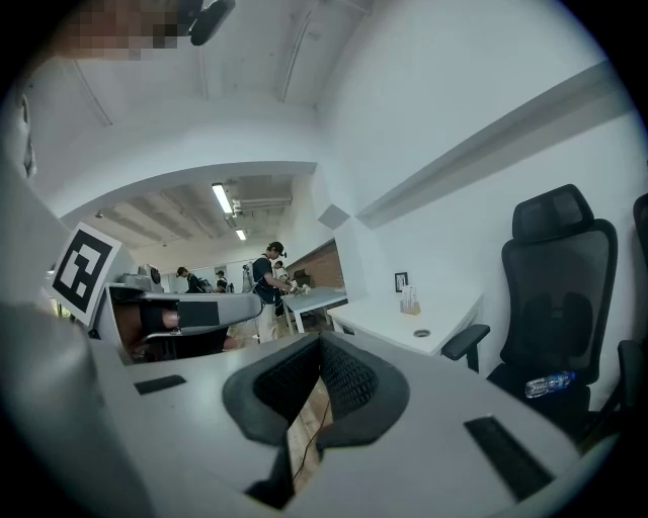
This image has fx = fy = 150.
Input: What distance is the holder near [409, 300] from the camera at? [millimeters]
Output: 701 mm
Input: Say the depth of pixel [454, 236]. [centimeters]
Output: 71.9 cm
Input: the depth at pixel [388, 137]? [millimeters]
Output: 805 mm
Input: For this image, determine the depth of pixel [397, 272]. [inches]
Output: 46.2 in
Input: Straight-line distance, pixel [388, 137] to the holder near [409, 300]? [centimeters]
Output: 101.6 cm
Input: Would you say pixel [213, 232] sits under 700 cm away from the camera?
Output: yes
